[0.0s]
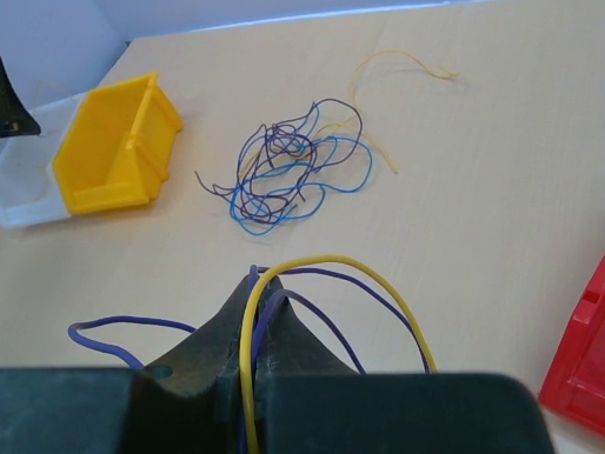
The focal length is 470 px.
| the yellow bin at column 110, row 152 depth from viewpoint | 638 mm |
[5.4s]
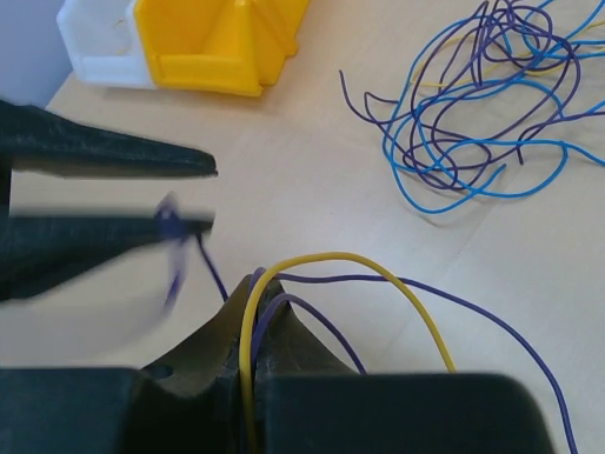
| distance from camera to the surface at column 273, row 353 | 85 mm |
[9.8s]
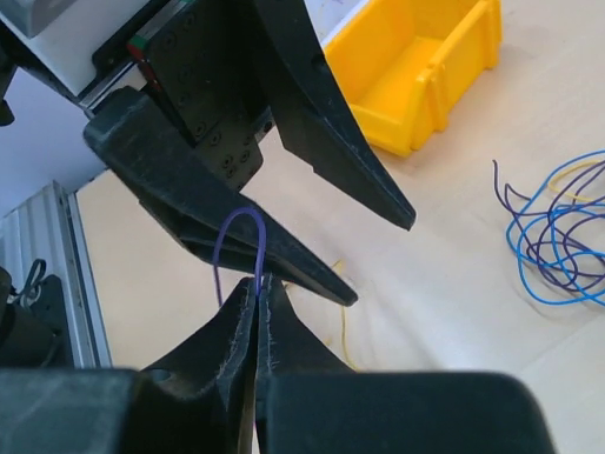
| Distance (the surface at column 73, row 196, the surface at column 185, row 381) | 629 mm |
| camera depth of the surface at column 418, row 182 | 417 mm |
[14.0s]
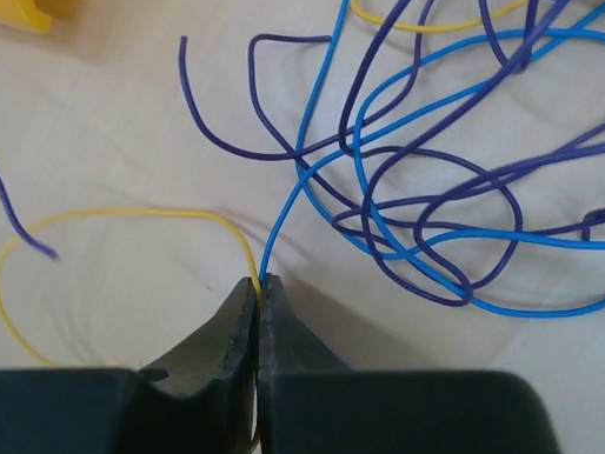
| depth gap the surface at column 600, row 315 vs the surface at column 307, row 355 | 41 mm |
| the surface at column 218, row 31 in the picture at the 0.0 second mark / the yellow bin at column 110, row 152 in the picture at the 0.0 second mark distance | 282 mm |
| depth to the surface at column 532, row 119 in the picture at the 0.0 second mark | 445 mm |
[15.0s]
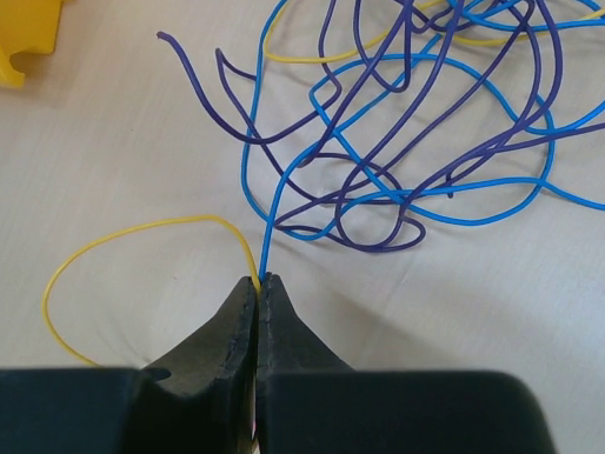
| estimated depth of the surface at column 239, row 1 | 204 mm |
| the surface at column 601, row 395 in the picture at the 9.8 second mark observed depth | 282 mm |
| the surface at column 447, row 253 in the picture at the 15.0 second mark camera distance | 176 mm |
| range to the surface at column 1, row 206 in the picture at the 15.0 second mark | 230 mm |
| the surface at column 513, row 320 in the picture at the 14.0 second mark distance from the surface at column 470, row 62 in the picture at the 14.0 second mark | 74 mm |
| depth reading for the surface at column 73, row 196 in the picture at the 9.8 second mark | 620 mm |
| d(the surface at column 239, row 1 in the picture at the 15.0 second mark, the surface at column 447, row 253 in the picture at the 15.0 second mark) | 140 mm |
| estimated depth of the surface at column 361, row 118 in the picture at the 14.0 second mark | 136 mm |
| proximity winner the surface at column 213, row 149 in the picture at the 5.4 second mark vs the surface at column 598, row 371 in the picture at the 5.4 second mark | the surface at column 598, row 371 in the picture at the 5.4 second mark |
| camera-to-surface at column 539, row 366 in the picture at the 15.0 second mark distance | 166 mm |
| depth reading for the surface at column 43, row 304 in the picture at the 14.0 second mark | 195 mm |
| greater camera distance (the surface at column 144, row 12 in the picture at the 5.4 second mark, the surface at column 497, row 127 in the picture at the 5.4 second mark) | the surface at column 144, row 12 in the picture at the 5.4 second mark |
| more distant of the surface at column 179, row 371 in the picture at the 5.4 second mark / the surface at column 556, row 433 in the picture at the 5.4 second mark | the surface at column 556, row 433 in the picture at the 5.4 second mark |
